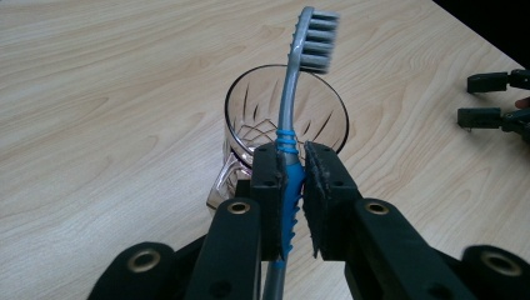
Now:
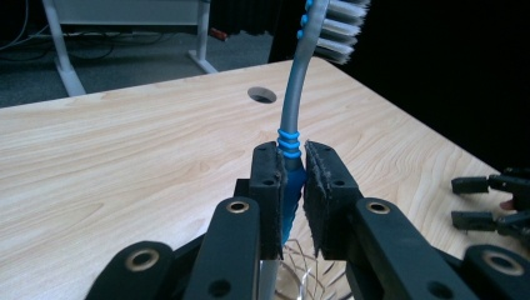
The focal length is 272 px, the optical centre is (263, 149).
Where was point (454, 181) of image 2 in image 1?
[470, 79]
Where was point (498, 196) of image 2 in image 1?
[517, 95]
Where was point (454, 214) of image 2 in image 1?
[460, 111]
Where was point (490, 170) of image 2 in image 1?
[516, 66]
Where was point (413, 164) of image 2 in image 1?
[429, 61]
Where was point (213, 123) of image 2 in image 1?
[212, 16]
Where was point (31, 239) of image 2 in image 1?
[49, 128]
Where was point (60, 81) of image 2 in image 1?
out of view
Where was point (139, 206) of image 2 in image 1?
[142, 101]
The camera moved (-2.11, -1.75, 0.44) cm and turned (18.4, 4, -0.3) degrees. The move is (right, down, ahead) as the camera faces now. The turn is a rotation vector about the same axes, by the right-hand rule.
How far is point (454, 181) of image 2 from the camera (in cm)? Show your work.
Same point in image 1: (470, 79)
Lens distortion: small
With the camera's turn undone = (470, 79) rotated by (-18.4, -4, 0.3) degrees = (436, 170)
Shift in x = 436 - 454 = -18 px
Pixels from centre = 436 - 263 = 173 px
Depth = (focal length * move right - pixels from centre * move ahead) / shift = (272 * (-2.11) - 173 * 0.44) / (-18) = (-573.92 - 76.12) / (-18) = -650.04 / (-18) = 36.1 cm
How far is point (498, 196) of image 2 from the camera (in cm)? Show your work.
Same point in image 1: (517, 95)
Lens distortion: small
With the camera's turn undone = (517, 95) rotated by (-18.4, -4, 0.3) degrees = (481, 185)
Shift in x = 481 - 498 = -17 px
Pixels from centre = 481 - 263 = 218 px
Depth = (focal length * move right - pixels from centre * move ahead) / shift = (272 * (-2.11) - 218 * 0.44) / (-17) = (-573.92 - 95.92) / (-17) = -669.84 / (-17) = 39.4 cm
